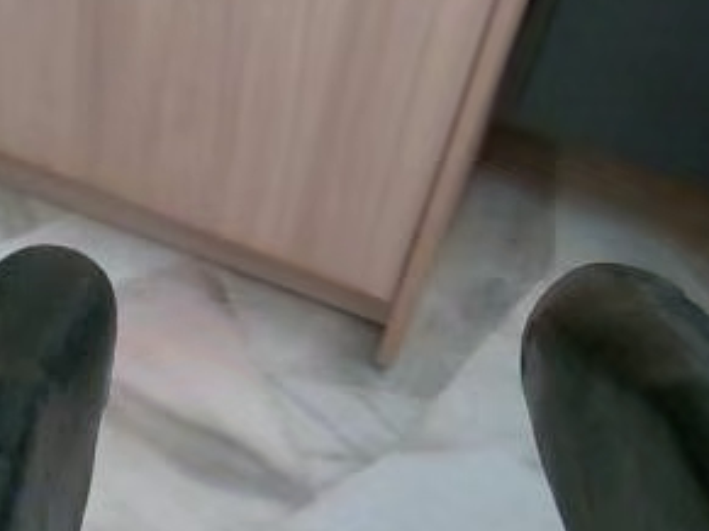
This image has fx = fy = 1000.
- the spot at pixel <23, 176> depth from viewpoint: 104 cm
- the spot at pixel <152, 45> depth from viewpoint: 86 cm
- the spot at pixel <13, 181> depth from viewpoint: 107 cm
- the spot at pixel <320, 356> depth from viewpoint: 101 cm
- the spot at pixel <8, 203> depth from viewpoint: 106 cm
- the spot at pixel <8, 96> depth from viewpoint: 95 cm
